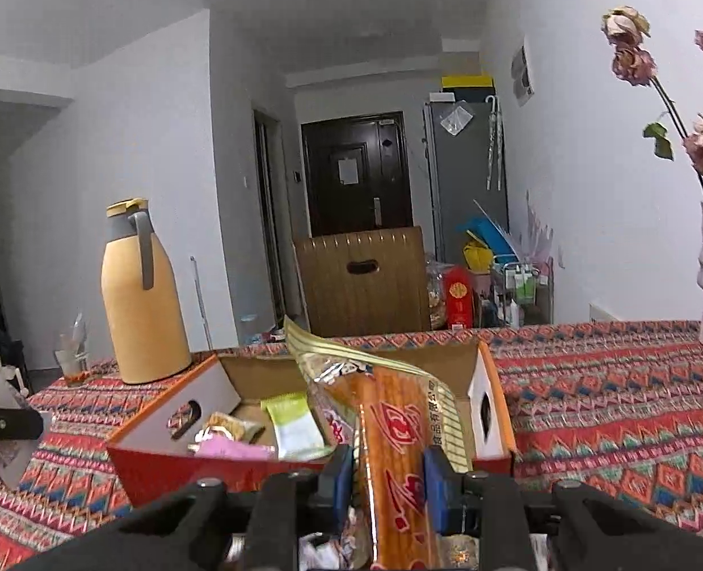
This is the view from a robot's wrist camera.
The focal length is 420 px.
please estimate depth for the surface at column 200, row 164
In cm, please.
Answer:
About 275 cm from the camera.
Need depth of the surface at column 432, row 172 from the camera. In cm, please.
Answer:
Around 301 cm.
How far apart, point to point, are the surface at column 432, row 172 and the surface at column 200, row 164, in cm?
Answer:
About 165 cm apart.
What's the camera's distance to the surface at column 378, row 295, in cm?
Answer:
The camera is 126 cm from the surface at column 378, row 295.
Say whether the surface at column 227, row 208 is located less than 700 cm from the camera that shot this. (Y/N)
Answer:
Y
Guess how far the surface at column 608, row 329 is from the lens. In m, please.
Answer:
That's 0.63 m.
